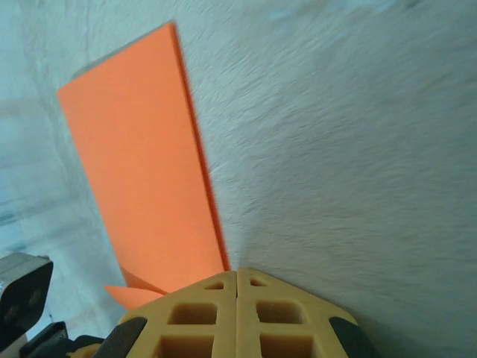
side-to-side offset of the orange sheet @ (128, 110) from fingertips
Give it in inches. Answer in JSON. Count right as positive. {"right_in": -1.7}
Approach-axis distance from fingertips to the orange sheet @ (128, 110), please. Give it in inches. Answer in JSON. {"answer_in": 1.7}
